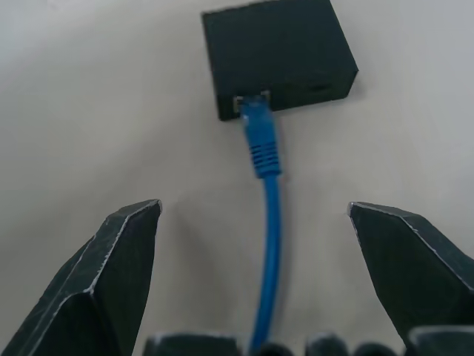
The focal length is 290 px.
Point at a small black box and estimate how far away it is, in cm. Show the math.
Position in the image: (285, 47)
Edges: (210, 67), (345, 41)
Size in the image = √((345 − 210)² + (67 − 41)²) = 137 px
Actual size ≈ 5.5 cm
Distance from the camera = focal length × actual size ÷ size in the image = 290 × 5.5 ÷ 137 = 11.6 cm
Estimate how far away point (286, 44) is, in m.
0.12
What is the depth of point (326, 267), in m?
0.10
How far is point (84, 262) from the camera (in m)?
0.06
